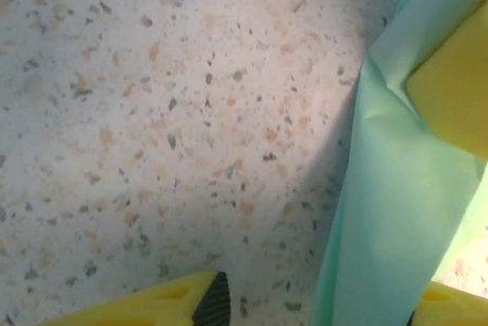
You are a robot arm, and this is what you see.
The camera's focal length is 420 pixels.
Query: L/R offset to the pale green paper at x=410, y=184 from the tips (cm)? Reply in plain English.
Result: Close to 2.4 centimetres right.
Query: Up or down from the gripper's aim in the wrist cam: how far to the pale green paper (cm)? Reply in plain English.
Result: Around 2.1 centimetres up, I think.
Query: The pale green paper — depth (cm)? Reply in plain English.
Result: The pale green paper sits about 9.4 centimetres away.
